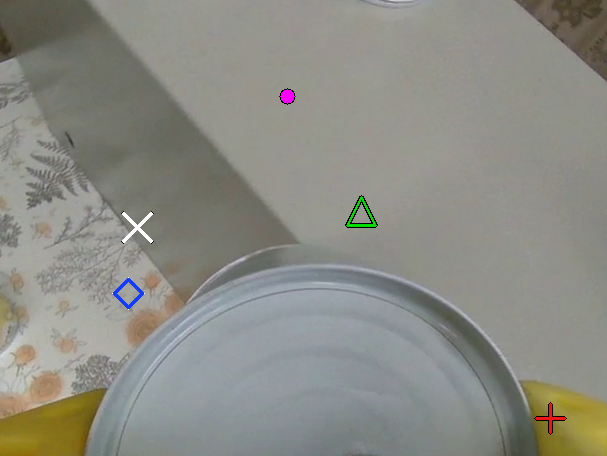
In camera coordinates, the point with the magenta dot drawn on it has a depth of 22.3 centimetres.
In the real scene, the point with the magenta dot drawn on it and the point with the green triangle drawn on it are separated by 6.5 centimetres, point to point.
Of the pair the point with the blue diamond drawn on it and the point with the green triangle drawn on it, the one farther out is the point with the blue diamond drawn on it.
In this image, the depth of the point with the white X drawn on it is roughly 48.4 centimetres.
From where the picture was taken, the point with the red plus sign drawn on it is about 7.9 centimetres away.
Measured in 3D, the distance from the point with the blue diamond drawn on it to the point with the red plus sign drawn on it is 49.4 centimetres.
